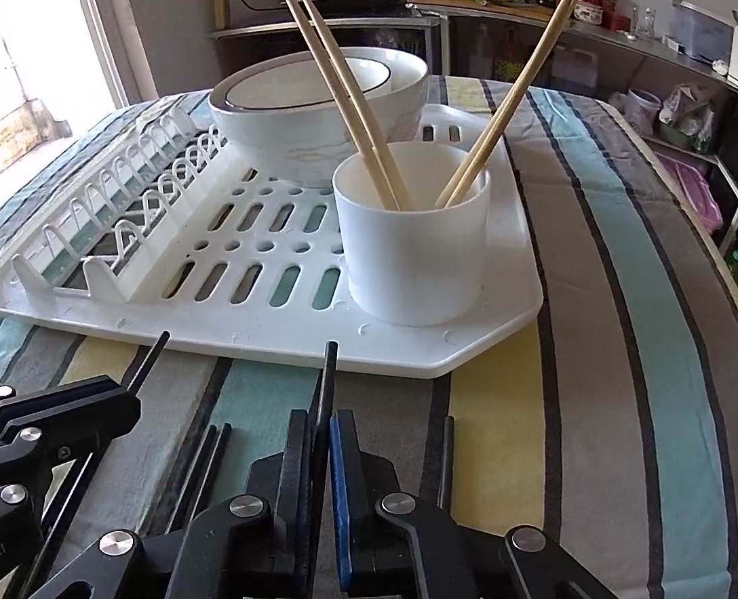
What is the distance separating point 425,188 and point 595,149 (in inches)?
10.02

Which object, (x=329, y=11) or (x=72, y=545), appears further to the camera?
(x=329, y=11)

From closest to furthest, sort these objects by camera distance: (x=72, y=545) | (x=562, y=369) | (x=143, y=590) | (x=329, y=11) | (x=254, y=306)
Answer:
(x=143, y=590) → (x=72, y=545) → (x=562, y=369) → (x=254, y=306) → (x=329, y=11)

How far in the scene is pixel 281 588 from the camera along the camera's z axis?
0.061 m

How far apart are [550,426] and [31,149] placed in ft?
13.470

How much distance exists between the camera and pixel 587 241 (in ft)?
0.808

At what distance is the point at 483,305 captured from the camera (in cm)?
18.9

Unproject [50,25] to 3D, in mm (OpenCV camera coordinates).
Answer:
(-1755, -1653, 1485)

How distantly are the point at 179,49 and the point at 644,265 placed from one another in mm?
1303

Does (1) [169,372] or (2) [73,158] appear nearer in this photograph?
(1) [169,372]

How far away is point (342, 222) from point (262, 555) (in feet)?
0.443

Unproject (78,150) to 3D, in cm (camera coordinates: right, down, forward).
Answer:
(-38.6, -21.2, 44.1)

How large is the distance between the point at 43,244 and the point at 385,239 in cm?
29.2

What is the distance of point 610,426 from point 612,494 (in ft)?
0.106

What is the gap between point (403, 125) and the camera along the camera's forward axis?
24.5cm

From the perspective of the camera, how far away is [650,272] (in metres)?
0.226

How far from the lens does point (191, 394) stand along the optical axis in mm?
180

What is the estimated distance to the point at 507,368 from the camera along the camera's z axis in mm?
186

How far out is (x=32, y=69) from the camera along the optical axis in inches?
79.09

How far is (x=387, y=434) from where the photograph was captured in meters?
0.166

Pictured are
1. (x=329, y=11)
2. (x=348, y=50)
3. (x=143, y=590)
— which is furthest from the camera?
(x=329, y=11)

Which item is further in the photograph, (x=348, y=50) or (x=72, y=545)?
(x=348, y=50)

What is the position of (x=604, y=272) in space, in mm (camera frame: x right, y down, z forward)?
(145, -18, 227)
